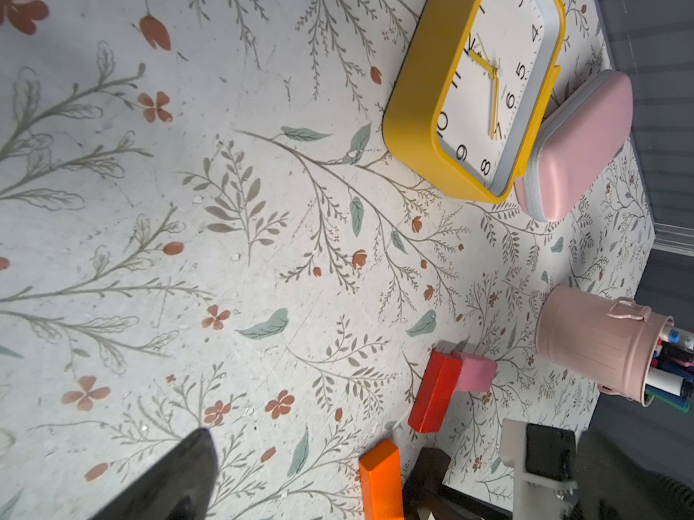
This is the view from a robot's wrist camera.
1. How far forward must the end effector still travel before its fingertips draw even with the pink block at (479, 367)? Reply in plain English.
Approx. 18 cm.
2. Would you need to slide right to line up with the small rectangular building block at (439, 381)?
yes
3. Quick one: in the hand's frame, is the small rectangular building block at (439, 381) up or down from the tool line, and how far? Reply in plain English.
The gripper should go 14 cm down.
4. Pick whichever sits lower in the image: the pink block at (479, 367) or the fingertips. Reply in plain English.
The fingertips are lower in the image.
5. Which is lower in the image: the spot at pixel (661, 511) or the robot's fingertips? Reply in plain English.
In the image, the spot at pixel (661, 511) appears lower than the robot's fingertips.
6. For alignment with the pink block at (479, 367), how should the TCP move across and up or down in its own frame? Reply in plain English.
Move 7 cm to the right and 15 cm down.
